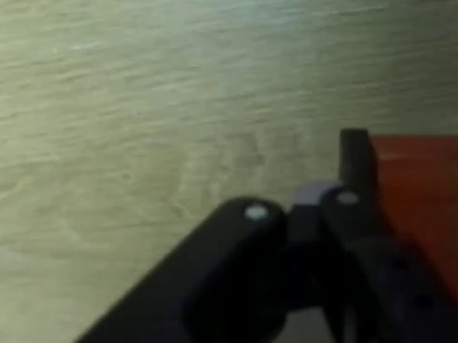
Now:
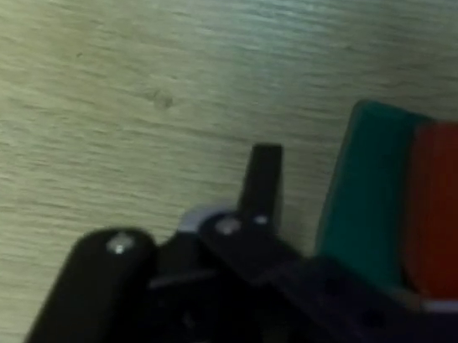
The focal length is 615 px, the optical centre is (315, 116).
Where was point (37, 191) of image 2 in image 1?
out of view
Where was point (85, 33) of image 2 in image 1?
hidden
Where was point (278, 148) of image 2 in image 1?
on the gripper
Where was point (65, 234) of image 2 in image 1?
out of view
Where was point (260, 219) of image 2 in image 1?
on the gripper
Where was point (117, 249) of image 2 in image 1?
on the gripper
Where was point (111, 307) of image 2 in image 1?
on the gripper
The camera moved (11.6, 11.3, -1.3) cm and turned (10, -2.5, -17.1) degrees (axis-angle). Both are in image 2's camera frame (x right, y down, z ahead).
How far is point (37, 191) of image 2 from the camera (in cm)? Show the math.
Match in image 1: out of view, so can't triangulate
Estimated depth ≈ 22.5 cm
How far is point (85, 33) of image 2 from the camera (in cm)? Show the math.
Match in image 1: hidden, so can't triangulate
Estimated depth ≈ 22.8 cm
